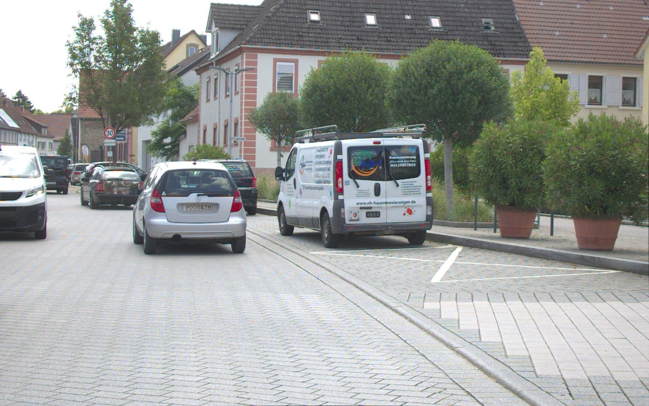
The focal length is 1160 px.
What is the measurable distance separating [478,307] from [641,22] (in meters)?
53.0

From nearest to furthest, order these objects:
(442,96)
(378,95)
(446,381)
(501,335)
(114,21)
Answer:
1. (446,381)
2. (501,335)
3. (442,96)
4. (378,95)
5. (114,21)

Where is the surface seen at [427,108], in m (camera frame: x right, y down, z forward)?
(2.49, -2.13, 27.39)

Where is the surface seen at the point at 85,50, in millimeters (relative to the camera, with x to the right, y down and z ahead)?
(-11725, -7259, 57189)

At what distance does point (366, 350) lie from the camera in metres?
10.1

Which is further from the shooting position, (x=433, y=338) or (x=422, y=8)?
(x=422, y=8)

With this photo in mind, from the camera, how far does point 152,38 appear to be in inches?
2299

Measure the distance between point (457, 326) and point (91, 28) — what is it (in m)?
49.2

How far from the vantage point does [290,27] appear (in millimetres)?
57776

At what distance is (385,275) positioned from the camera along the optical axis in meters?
16.6

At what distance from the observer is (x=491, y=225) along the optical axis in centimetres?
2586

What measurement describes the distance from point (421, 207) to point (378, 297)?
6.62m

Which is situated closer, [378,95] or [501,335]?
[501,335]

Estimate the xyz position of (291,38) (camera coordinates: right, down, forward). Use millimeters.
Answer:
(-1540, -7853, 57123)

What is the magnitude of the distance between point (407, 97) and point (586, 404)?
20.4 m

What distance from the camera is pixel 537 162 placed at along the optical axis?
818 inches

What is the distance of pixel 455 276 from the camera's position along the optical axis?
53.1 feet

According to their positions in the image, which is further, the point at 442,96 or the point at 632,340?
the point at 442,96

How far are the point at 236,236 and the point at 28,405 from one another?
1167cm

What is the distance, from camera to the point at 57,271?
17377 millimetres

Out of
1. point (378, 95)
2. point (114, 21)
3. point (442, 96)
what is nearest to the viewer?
point (442, 96)

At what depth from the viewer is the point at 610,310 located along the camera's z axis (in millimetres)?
12435

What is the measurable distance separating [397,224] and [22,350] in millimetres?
10919
